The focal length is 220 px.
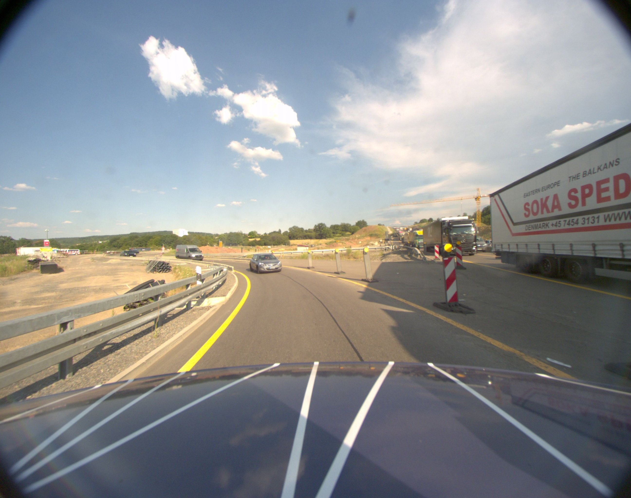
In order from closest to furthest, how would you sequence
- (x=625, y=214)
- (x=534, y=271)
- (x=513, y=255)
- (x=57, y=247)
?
1. (x=625, y=214)
2. (x=534, y=271)
3. (x=513, y=255)
4. (x=57, y=247)

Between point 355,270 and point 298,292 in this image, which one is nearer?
point 298,292

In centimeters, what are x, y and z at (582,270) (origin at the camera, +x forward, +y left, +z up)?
(657, -788, -57)

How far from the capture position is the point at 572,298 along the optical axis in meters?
5.98

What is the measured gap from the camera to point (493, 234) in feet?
39.6

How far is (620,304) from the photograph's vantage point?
526 cm

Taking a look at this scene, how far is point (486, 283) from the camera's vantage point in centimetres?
854

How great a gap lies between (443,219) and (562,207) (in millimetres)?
18344

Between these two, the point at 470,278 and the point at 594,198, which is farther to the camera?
the point at 470,278

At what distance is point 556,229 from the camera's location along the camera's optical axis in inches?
292

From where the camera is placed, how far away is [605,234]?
5722mm

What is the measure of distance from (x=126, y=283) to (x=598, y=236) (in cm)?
2699

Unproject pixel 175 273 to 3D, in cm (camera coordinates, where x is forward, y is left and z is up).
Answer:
(2331, 1491, -235)

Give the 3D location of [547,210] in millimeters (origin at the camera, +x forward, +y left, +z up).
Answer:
(7783, -8094, 1446)

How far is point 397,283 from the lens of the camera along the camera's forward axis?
9.73 meters

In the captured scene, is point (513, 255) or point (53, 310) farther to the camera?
point (53, 310)

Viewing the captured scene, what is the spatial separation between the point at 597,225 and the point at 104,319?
11112 millimetres

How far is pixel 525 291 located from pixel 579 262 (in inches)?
64.3

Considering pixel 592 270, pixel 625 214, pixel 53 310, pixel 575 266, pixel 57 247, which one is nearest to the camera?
pixel 625 214

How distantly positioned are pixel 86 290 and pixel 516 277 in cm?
2612

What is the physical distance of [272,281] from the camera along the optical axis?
12499 millimetres

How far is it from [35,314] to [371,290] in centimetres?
1564

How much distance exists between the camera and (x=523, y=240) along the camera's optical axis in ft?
30.4
